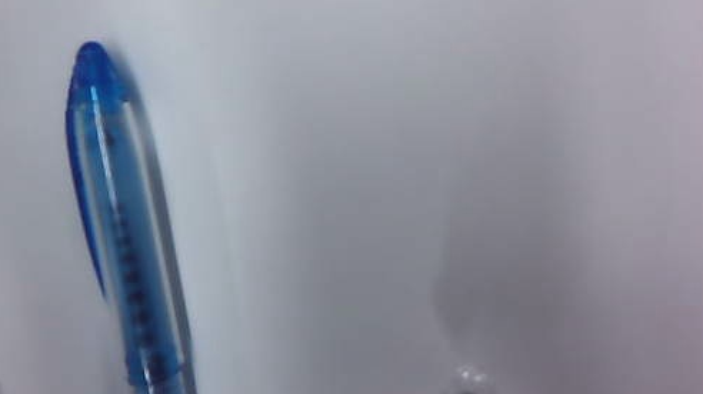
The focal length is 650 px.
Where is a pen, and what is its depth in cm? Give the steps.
Pixel: (110, 146)
Endpoints: (99, 282), (170, 266)
Size in pixels = sqrt((170 - 99)^2 + (282 - 266)^2) = 73 px
True size ≈ 1.5 cm
Distance = focal length * true size / size in pixels = 650 * 1.5 / 73 = 13.4 cm
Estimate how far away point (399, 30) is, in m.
0.127
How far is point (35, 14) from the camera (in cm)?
14.2
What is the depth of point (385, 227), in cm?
13.2
